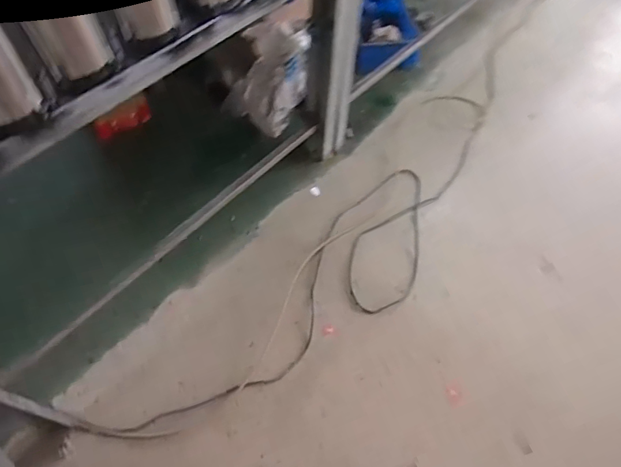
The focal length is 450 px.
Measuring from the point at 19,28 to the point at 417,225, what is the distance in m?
1.250

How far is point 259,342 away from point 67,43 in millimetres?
937

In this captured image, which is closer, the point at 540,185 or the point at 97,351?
the point at 97,351

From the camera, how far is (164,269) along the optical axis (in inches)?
56.28

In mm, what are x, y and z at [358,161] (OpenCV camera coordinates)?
(183, -275, 1709)

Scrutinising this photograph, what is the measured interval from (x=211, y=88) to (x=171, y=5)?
113.1 centimetres

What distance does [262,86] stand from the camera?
64.15 inches

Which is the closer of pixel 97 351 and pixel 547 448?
pixel 547 448

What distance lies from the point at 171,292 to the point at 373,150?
901mm

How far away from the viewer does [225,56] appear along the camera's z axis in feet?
5.691

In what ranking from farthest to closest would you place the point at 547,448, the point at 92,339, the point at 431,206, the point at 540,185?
the point at 540,185 > the point at 431,206 > the point at 92,339 > the point at 547,448

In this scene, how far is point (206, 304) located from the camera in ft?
4.626

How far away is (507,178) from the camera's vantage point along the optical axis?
1.777m

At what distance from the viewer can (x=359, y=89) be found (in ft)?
5.885

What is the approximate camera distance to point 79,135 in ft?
5.209

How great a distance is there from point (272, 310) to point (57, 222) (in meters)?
0.829

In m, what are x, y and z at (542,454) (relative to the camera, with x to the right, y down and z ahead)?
(0.606, 0.576, 1.163)

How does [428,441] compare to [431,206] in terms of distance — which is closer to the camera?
[428,441]

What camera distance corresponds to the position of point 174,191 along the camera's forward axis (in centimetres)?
183.5

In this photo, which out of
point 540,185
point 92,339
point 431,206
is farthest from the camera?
point 540,185

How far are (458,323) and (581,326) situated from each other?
434 millimetres

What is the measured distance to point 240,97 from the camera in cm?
165.9

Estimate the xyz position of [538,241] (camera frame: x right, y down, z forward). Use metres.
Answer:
(0.766, 0.026, 1.496)
